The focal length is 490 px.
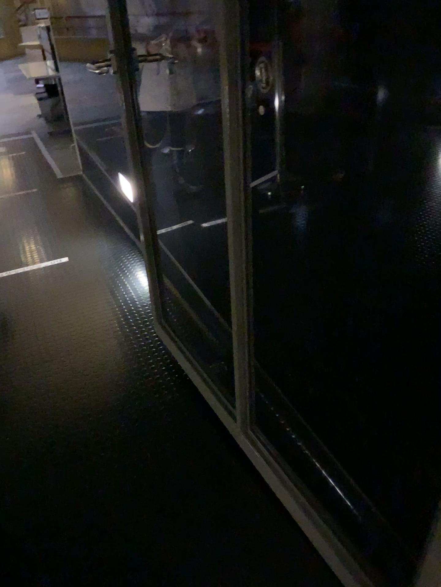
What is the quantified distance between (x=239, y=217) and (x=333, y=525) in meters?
0.79

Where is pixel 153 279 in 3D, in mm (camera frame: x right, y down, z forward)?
(-261, -30, 1942)

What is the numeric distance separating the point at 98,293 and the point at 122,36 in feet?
4.60

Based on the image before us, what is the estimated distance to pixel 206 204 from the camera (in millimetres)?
1256

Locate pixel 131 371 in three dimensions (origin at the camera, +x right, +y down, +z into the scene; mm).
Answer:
(-356, 340, 1964)

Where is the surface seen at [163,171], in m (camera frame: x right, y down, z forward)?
(-0.17, -0.35, 1.46)

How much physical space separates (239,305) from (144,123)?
1.98ft

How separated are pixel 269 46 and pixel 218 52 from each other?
0.37 feet

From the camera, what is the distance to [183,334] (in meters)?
1.85

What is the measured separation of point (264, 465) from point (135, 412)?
1.81 feet

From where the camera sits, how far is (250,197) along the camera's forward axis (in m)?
1.05

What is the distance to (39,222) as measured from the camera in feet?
11.6

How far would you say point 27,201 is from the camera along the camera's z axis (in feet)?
13.0

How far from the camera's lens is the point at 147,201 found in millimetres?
1634

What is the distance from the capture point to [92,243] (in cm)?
315

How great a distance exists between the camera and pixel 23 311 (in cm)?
245

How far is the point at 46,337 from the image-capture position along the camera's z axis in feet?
7.32
